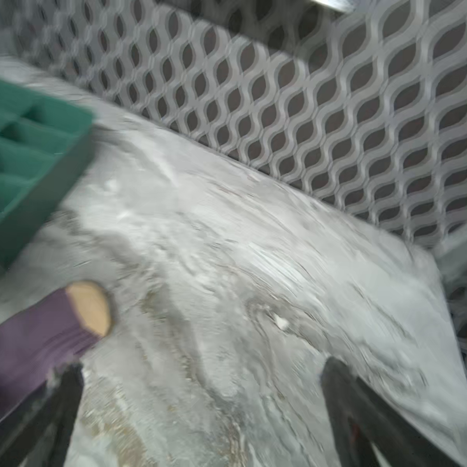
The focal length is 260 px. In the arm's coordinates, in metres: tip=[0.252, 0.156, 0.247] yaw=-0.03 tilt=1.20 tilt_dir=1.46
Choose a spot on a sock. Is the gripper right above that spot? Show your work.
Sock: pixel (16, 355)
Where the gripper would land: (151, 440)
Gap right in the image ≈ -0.155 m
Gap up in the image ≈ 0.068 m
Image right, in the arm's axes = (cos(yaw), sin(yaw)) = (cos(-0.03), sin(-0.03)) = (1.000, -0.030)
Image up, in the arm's axes = (-sin(yaw), cos(yaw)) = (0.030, 1.000)
Move = gap right × image right + gap up × image up = -0.155 × (1.000, -0.030) + 0.068 × (0.030, 1.000) = (-0.153, 0.073) m
Goal = tip + move = (0.252, 0.156) + (-0.153, 0.073) = (0.099, 0.229) m
Distance to move = √((-0.153)² + 0.073²) = 0.170 m
Lined up (within 0.02 m)? 0.170 ≥ 0.02, so no
